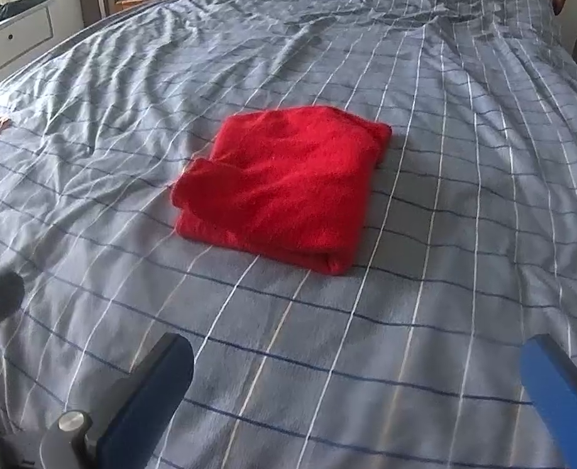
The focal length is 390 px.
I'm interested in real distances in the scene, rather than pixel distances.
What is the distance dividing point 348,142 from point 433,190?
0.362ft

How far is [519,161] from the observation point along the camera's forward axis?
43.8 centimetres

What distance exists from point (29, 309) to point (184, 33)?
0.804m

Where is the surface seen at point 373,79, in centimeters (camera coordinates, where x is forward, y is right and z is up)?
(62.2, 14.1, 27.0)

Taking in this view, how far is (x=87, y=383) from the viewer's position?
0.899 feet

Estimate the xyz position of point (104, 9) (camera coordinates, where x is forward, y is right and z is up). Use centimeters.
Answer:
(192.4, -121.6, 136.4)

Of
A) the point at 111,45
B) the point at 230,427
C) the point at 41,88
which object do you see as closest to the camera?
the point at 230,427

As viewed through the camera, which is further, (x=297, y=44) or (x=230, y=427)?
(x=297, y=44)

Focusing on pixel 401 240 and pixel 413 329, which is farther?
pixel 401 240

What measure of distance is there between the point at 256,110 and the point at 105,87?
1.123 feet

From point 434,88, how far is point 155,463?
0.643 meters

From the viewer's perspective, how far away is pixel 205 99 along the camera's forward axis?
0.576m

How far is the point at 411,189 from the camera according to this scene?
0.410 m

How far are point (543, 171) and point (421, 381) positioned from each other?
1.159 ft

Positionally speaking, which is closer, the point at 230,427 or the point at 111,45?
the point at 230,427

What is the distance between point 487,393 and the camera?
0.241 metres

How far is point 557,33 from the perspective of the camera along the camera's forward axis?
3.396 feet

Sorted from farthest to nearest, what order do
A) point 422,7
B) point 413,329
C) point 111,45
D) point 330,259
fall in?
point 422,7 > point 111,45 > point 330,259 > point 413,329

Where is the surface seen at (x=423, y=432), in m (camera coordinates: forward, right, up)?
(0.229, 0.088, -0.138)

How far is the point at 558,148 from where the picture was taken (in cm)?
45.7

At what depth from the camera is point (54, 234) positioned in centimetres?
38.0

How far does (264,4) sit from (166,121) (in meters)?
0.809

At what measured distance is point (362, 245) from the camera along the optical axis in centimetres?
35.2
